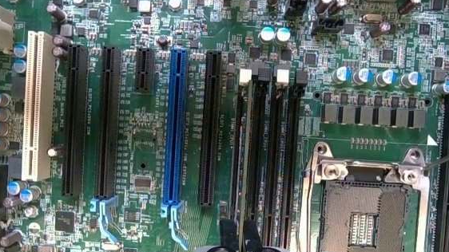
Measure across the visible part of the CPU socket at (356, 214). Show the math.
Actual size ≈ 7.8 cm
Endpoints: (299, 211), (427, 219)
Apparent size = sqrt((427 - 299)^2 + (219 - 211)^2) = 128 px
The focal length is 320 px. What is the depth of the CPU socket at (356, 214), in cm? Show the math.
Depth = focal length * actual size / apparent size = 320 * 7.8 / 128 = 19.5 cm
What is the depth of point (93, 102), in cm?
19.2
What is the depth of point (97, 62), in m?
0.19
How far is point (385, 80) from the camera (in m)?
0.18
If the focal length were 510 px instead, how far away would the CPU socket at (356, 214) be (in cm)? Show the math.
Depth = focal length * actual size / apparent size = 510 * 7.8 / 128 = 31.1 cm
